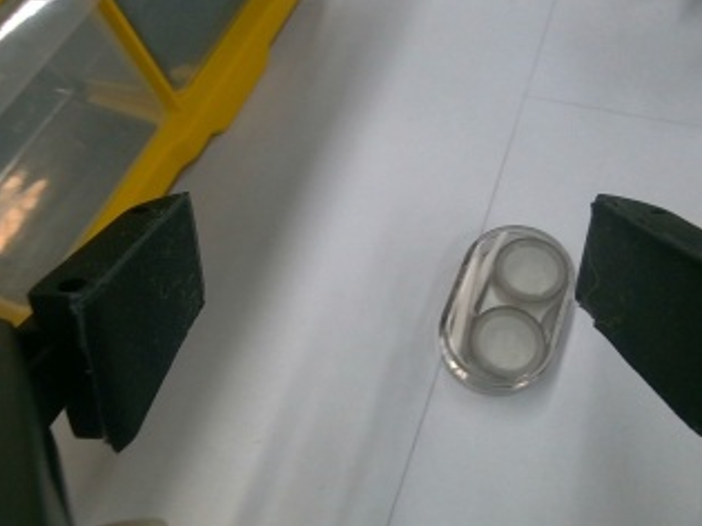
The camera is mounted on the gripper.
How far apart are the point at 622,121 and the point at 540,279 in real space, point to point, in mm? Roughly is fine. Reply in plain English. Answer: They're about 101 millimeters apart.
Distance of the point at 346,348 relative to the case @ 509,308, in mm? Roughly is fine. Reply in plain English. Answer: approx 65 millimeters
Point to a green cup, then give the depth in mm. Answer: I don't see any green cup in this image.
